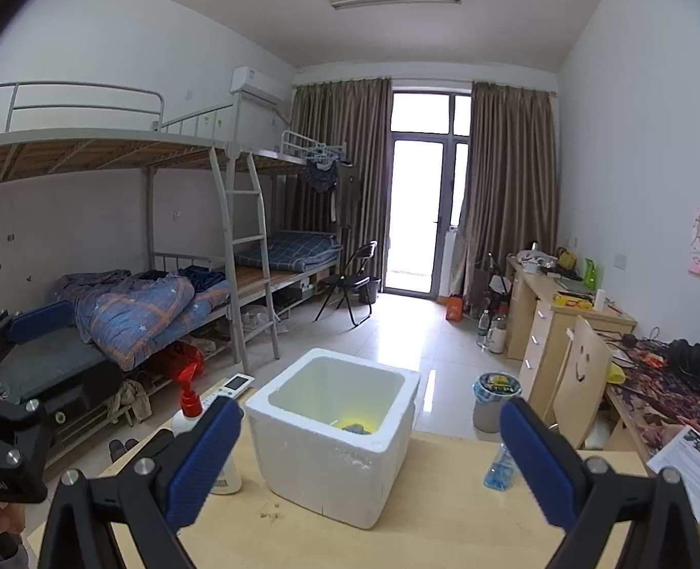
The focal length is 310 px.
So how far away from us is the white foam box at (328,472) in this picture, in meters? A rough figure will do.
about 0.30 meters

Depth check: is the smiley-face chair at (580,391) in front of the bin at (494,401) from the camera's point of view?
yes

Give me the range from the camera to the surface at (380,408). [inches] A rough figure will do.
about 17 inches

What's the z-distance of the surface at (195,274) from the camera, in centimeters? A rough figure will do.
about 185 centimeters

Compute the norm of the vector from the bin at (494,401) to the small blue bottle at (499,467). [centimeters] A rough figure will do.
about 122 centimeters

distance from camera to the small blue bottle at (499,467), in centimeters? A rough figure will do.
about 36 centimeters

